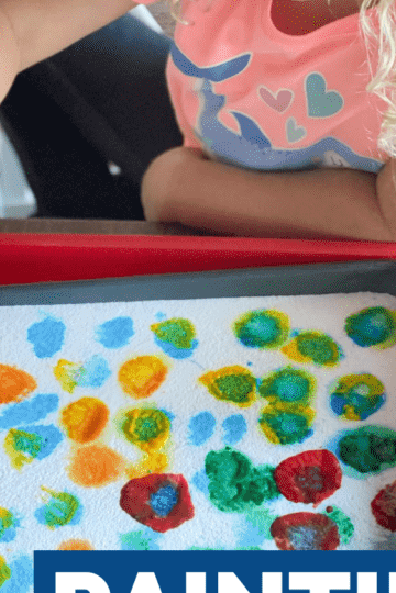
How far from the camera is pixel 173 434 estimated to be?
0.64 meters

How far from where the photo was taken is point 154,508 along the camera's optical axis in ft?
1.98

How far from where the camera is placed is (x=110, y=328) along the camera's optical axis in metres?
0.69

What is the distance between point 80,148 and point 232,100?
28cm

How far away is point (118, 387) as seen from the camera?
66 cm

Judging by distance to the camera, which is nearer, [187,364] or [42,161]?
[187,364]

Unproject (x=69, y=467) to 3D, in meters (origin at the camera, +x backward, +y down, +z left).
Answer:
(-0.62, 0.11, 0.08)

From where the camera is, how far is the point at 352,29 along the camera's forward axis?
719 mm

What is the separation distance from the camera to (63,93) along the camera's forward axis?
1.00 metres

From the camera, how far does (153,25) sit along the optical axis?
111cm

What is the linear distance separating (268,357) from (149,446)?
0.11 meters

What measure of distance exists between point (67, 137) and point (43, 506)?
1.75 feet

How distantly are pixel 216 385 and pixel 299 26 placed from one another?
0.29 metres

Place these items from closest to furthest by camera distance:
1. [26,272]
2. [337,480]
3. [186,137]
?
[337,480], [26,272], [186,137]

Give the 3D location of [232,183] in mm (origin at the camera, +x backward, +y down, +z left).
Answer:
(-835, -97, -30)

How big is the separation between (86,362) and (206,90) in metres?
0.29

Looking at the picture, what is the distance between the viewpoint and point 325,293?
2.34 feet

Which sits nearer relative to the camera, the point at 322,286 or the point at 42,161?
the point at 322,286

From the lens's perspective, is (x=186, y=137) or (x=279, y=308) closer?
(x=279, y=308)

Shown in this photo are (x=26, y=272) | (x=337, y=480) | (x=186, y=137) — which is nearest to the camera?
(x=337, y=480)

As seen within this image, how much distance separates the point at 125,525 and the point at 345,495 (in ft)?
0.44

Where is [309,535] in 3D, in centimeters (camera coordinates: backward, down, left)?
(-59, 14, -7)

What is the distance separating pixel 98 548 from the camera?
23.2 inches
